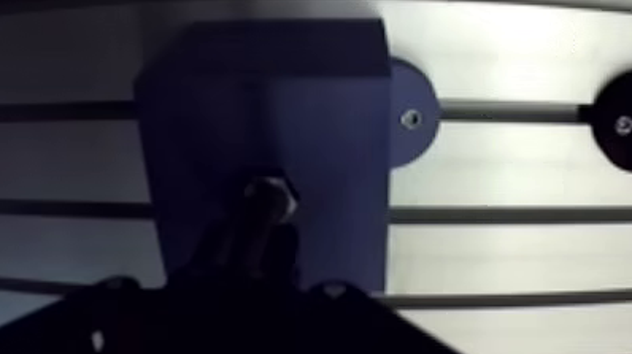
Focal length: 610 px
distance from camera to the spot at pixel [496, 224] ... 266 mm.
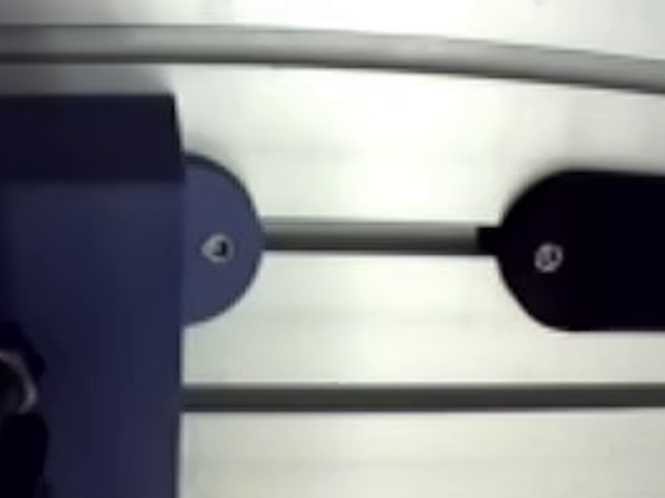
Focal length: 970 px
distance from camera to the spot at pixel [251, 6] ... 231 mm.
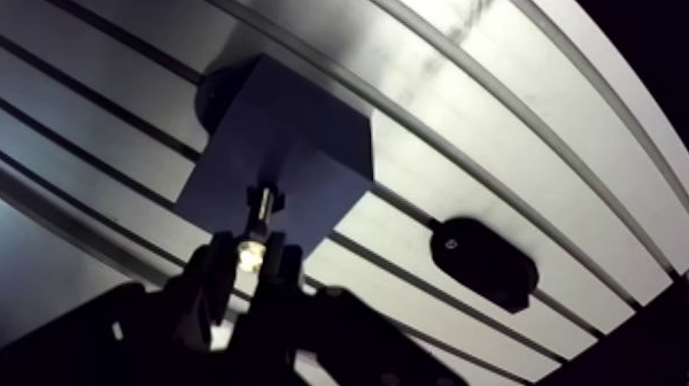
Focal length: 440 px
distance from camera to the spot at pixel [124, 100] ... 256 mm.
